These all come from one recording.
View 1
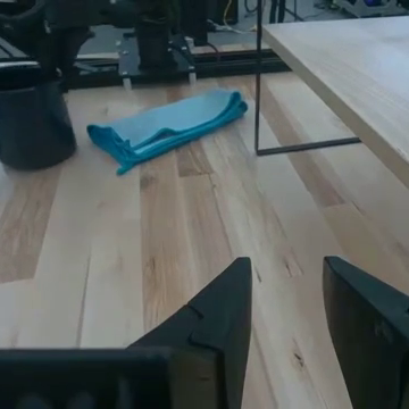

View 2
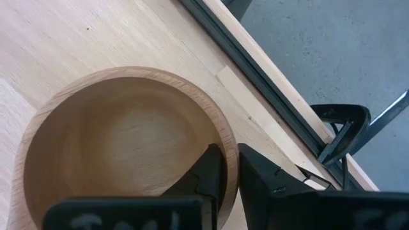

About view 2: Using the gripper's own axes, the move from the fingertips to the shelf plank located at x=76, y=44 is 9.9 cm left, 5.2 cm up and 5.4 cm forward.
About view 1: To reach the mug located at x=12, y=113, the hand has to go left.
